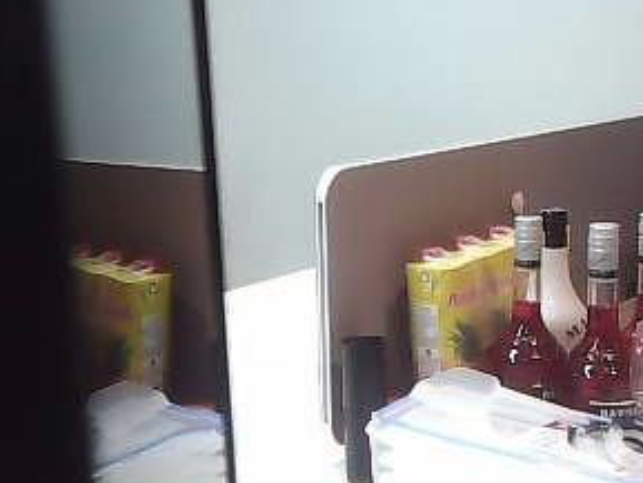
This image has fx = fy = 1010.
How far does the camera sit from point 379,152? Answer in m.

2.850 meters

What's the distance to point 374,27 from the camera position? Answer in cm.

279.2 centimeters

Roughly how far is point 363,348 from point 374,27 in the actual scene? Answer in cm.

183.9 centimeters

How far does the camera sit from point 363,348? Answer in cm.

109.8 centimeters

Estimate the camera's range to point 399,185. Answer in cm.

116.9 centimeters

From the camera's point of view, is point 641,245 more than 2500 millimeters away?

no

